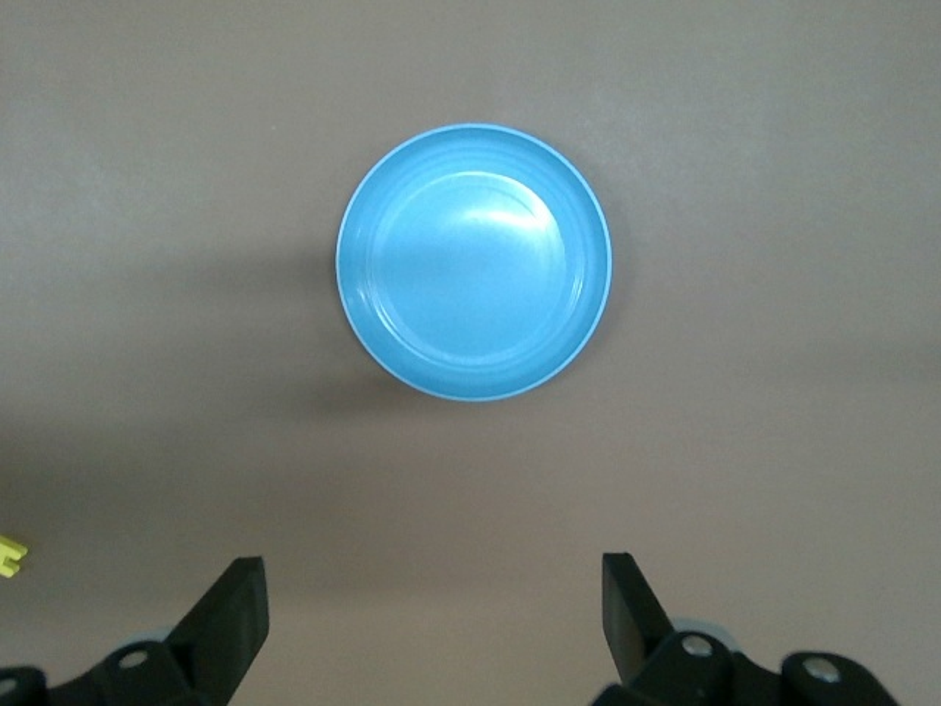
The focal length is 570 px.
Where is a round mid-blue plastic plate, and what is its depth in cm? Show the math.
Location: (475, 246)
Opposite edges: (474, 124), (474, 400)
Span in pixels = 400 - 124 = 276 px
Real span ~ 19.7 cm
Distance from the camera = focal length * real span / span in pixels = 570 * 19.7 / 276 = 40.7 cm
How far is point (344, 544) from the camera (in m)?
0.494
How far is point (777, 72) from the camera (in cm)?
39.1
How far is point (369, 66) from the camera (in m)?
0.399
